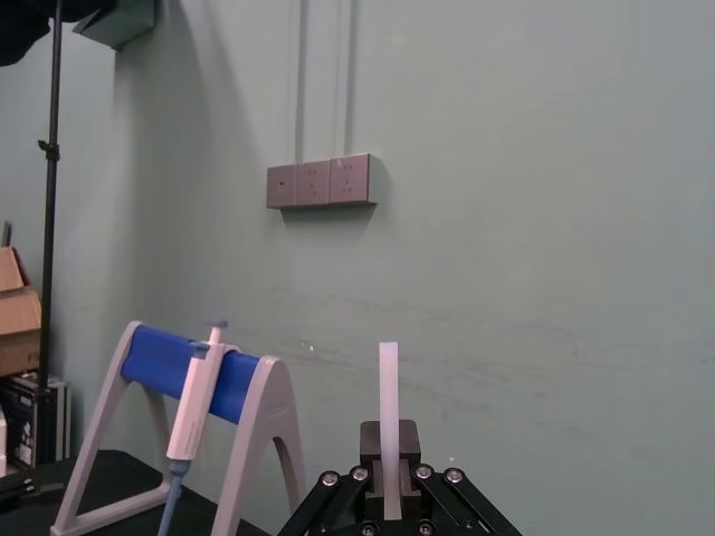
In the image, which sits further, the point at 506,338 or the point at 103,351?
the point at 103,351

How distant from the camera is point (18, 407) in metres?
1.484

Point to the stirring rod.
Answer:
[389,413]

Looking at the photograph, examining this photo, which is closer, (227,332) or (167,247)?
(227,332)

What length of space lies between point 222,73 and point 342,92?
0.399m

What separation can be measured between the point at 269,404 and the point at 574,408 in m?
0.437

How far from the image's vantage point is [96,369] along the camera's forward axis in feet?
4.788

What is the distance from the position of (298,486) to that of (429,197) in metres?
0.493

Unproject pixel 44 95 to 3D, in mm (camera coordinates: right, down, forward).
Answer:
(-1286, -729, 1764)

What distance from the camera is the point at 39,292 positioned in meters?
1.745

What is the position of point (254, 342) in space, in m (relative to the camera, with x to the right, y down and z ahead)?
(-0.246, 0.153, 1.003)

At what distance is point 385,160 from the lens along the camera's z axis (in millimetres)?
803

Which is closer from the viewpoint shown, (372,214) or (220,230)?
(372,214)

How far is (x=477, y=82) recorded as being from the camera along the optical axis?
705 millimetres

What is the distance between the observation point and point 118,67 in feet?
4.559

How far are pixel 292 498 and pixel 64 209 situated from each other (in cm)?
160.2

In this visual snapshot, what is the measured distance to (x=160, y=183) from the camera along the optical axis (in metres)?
1.238

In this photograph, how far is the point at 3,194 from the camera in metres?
2.023
